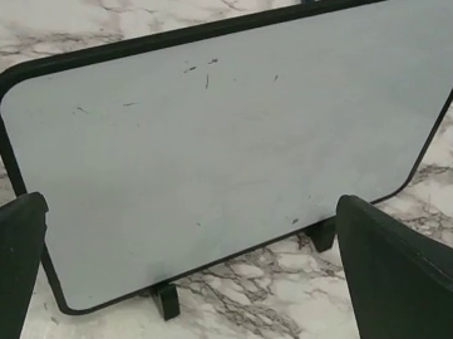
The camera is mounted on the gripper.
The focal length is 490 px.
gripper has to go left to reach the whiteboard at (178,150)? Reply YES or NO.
YES
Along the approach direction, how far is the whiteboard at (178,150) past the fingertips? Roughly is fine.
Still 9 cm.
